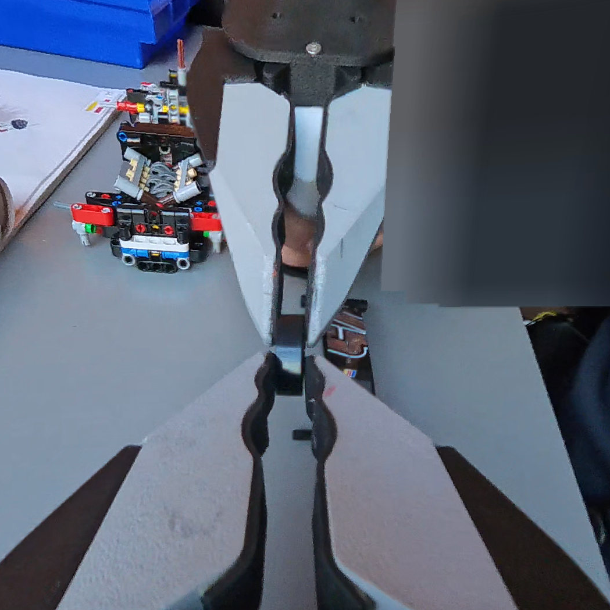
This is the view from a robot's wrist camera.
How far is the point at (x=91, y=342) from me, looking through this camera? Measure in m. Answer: Roughly 0.242 m.
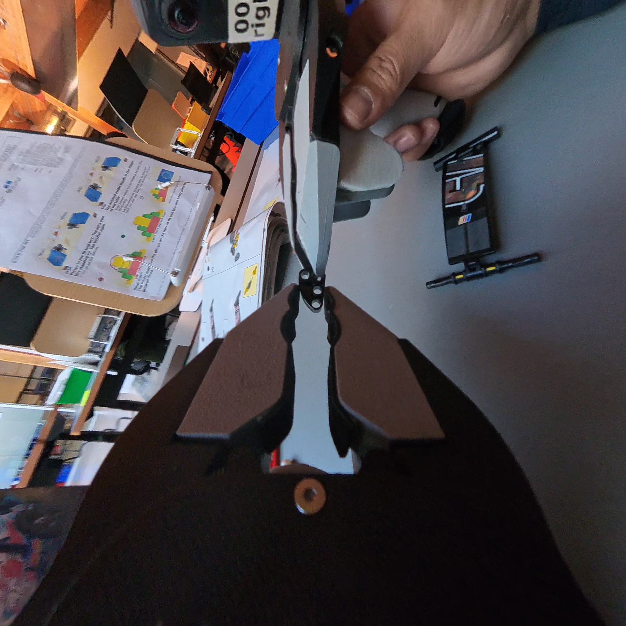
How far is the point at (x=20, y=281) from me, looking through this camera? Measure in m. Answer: Roughly 1.115 m.
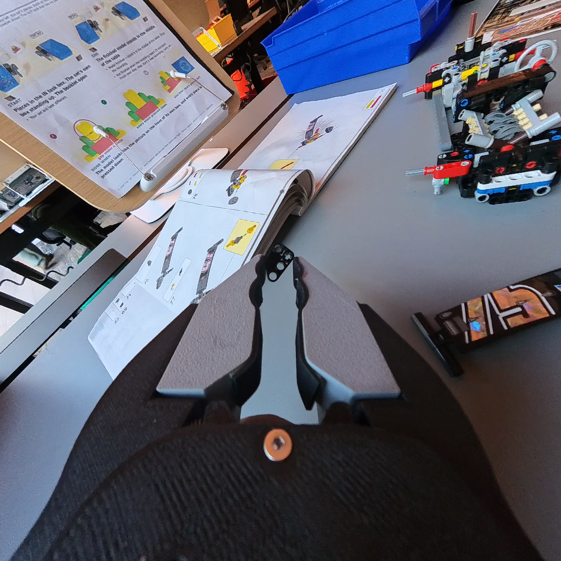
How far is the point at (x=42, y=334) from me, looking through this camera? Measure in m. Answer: Roughly 0.368 m.
